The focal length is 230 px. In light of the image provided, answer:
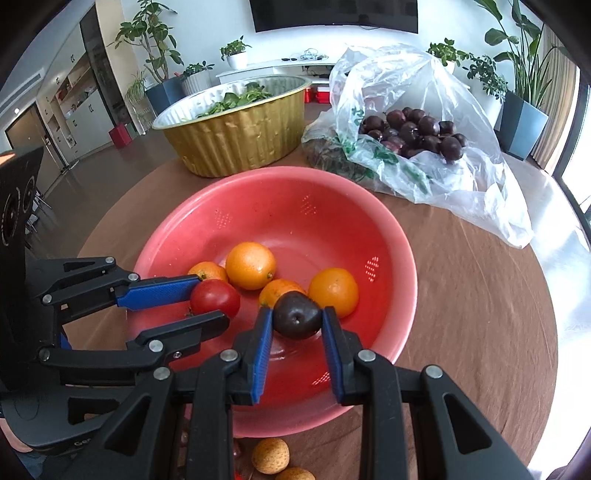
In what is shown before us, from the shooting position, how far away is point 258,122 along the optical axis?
226mm

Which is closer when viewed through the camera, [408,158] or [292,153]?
[408,158]

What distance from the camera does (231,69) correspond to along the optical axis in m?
1.45

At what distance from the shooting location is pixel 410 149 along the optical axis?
22.9 centimetres

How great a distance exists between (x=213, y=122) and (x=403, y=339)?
0.854 ft

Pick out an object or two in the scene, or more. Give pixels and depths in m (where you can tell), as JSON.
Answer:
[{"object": "dark plum", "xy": [296, 319], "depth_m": 0.111}, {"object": "round brown table", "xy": [480, 295], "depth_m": 0.157}, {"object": "open clear plastic bag", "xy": [425, 111]}]

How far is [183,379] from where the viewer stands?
0.222 feet

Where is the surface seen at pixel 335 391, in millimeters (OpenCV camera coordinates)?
(14, 48, 70)

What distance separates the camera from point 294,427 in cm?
7.9

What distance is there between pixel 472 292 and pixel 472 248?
0.05m

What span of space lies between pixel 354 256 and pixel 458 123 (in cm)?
27.2

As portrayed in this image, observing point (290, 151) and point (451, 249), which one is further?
point (290, 151)

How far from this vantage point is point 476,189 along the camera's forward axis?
186mm

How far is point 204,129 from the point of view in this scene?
213 millimetres

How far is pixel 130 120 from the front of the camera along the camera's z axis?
6.123ft

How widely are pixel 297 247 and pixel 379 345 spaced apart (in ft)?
0.40

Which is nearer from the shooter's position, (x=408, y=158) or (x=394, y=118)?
(x=408, y=158)

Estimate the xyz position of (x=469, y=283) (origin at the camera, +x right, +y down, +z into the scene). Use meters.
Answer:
(0.162, 0.025, 0.166)
